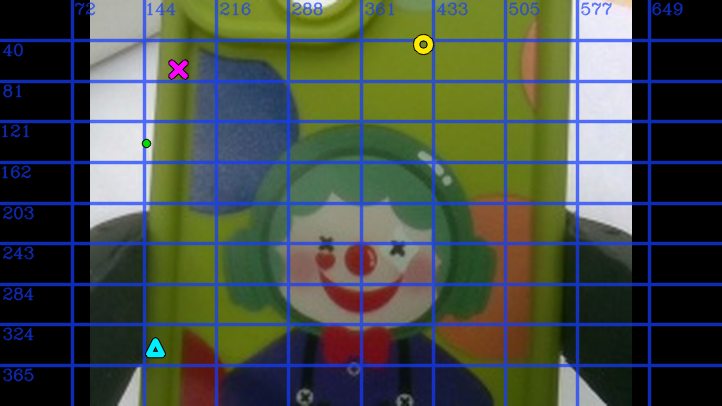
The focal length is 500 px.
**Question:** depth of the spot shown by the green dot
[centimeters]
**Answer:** approx. 25.2 centimeters

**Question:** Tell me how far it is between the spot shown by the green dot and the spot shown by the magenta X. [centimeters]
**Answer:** approx. 19.2 centimeters

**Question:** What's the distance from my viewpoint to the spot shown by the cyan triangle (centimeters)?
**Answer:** approx. 8.0 centimeters

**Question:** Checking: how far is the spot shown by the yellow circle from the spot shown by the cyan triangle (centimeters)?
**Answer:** approx. 6.8 centimeters

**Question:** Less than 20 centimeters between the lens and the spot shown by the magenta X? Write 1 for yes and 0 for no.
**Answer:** 1

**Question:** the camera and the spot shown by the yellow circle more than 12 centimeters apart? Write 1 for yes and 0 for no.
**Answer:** 0

